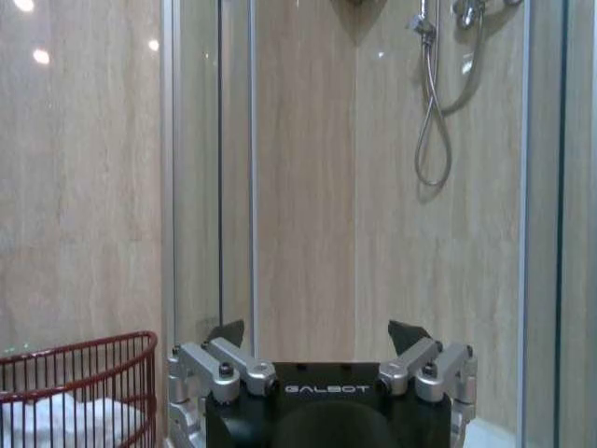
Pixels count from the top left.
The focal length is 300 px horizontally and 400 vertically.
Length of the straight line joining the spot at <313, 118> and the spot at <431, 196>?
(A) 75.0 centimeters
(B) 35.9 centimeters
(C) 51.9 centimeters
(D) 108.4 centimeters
(C)
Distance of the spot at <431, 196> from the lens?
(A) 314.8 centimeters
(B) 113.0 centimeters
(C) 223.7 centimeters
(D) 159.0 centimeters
(B)
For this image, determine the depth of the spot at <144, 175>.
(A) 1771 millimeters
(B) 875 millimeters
(B)
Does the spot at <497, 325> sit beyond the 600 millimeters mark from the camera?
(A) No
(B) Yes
(B)
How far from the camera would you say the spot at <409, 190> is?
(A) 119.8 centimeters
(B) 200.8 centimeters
(A)
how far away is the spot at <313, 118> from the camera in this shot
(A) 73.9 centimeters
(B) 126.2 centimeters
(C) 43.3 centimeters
(B)
